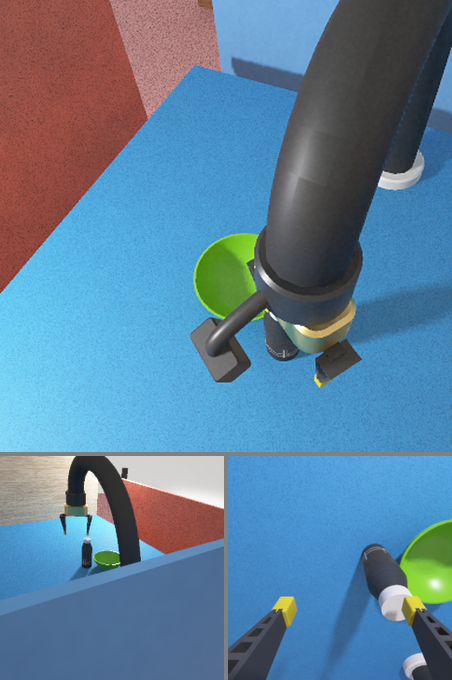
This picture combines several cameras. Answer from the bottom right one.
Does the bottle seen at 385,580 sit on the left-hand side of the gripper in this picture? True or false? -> false
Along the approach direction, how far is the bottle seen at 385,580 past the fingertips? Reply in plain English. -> Along the gripper's pointing direction, the bottle seen at 385,580 lies ahead of the fingertips by 3.3 centimetres.
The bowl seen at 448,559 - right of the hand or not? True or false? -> true
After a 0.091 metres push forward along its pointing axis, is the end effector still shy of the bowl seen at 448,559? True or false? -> true
